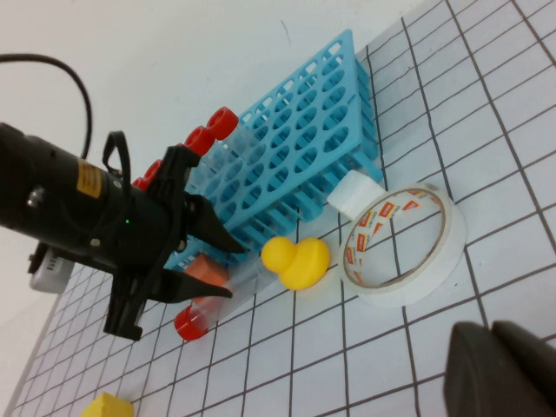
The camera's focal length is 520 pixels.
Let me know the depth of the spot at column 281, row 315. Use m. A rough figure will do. approximately 0.39 m
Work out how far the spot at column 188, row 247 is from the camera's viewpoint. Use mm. approximately 472 mm
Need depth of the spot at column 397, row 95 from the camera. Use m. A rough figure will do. approximately 0.45 m
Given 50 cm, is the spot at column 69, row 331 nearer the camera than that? no
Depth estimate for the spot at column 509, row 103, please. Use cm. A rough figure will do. approximately 35 cm
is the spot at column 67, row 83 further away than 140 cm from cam no
